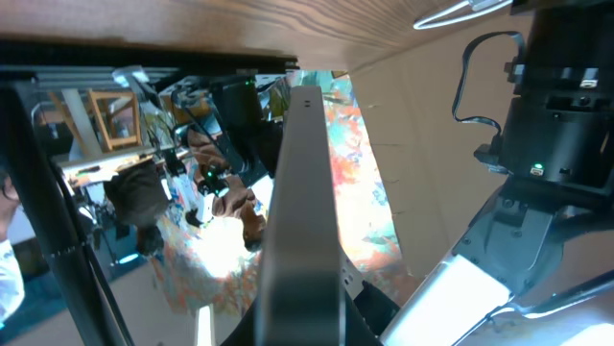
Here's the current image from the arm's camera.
1. What's the depth of the surface at 61,66 in this frame?
The surface at 61,66 sits about 25.3 centimeters away.
2. Tell me if the surface at 220,85 is nearer to the camera than 90 centimeters. Yes or no?
Yes.
3. how far is it the surface at 28,67 to the surface at 61,66
About 2.3 centimeters apart.
